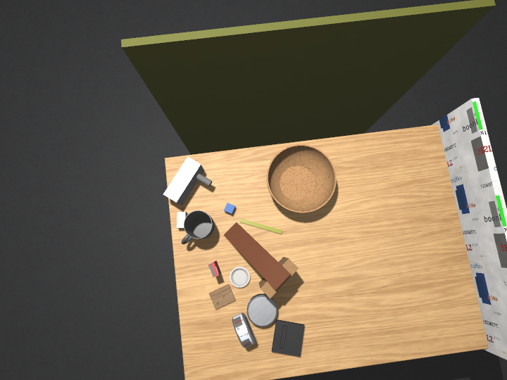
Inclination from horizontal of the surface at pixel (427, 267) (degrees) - 0°
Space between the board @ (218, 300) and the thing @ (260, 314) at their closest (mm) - 36 millimetres
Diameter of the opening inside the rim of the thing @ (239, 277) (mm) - 49 millimetres
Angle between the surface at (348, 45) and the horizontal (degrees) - 90°
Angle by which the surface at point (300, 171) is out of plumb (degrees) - 90°
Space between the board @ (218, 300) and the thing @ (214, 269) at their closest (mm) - 37 millimetres
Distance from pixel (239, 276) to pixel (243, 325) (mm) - 143 millimetres
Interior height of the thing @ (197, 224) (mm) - 99 millimetres
